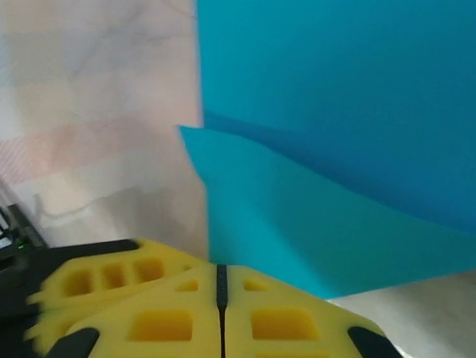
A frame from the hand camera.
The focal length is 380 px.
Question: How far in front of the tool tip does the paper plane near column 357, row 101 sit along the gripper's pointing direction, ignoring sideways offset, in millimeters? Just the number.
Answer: 12

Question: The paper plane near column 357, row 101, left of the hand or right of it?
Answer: right

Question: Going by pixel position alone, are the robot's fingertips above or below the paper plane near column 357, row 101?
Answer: below

